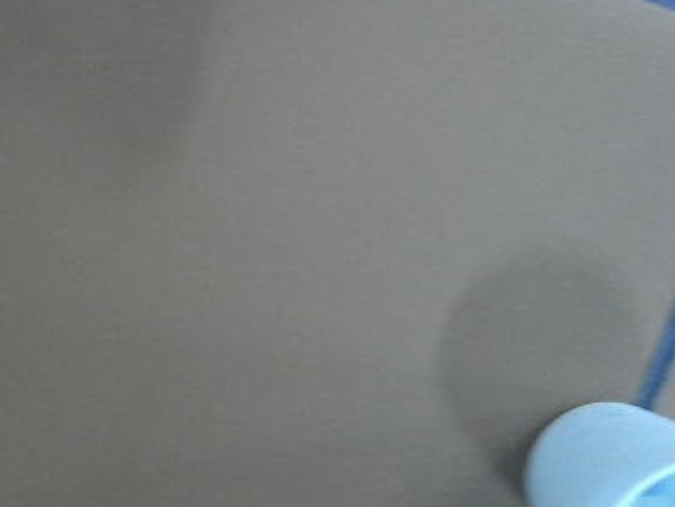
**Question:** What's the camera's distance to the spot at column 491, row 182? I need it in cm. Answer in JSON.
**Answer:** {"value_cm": 32.1}

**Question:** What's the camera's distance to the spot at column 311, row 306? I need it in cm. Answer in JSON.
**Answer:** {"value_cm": 32.0}

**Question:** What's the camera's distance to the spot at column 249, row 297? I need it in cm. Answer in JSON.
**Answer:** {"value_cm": 31.7}

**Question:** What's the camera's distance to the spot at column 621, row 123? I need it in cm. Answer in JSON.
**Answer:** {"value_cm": 32.4}

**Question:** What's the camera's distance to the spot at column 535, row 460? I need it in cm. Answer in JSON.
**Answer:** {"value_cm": 32.8}

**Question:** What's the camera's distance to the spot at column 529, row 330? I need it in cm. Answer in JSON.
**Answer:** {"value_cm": 33.1}

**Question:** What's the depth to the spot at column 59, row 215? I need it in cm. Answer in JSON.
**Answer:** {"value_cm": 30.5}

